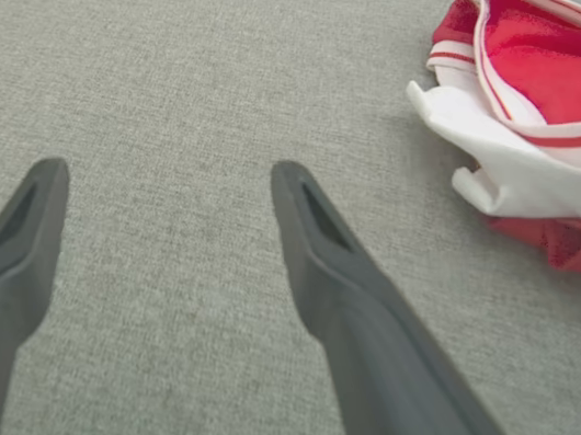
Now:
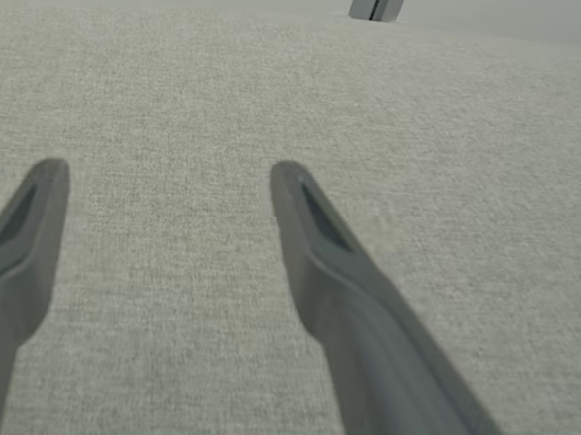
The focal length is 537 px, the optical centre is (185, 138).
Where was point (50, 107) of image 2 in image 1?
[340, 2]
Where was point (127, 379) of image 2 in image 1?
[440, 164]
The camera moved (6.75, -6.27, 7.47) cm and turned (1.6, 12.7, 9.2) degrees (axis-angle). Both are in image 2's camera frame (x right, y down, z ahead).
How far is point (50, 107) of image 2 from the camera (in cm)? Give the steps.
In image 1: (340, 2)
Lens distortion: small
Without the rotation = (340, 2) rotated by (-1.6, -12.7, -9.2) degrees = (195, 9)
Shift in x = 195 - 50 = 145 px
Pixels from centre = 195 - 185 = 10 px
Depth = (focal length * move right - pixels from centre * move ahead) / shift = (537 * 6.75 - 10 * 7.47) / 145 = (3624.75 - 74.7) / 145 = 3550.05 / 145 = 24.5 cm
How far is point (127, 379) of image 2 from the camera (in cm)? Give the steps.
In image 1: (440, 164)
Lens distortion: small
Without the rotation = (440, 164) rotated by (-1.6, -12.7, -9.2) degrees = (309, 148)
Shift in y = 148 - 379 = -231 px
Pixels from centre = 148 - 138 = 10 px
Depth = (focal length * move down - pixels from centre * move ahead) / shift = (537 * (-6.27) - 10 * 7.47) / (-231) = (-3366.99 - 74.7) / (-231) = -3441.69 / (-231) = 14.9 cm
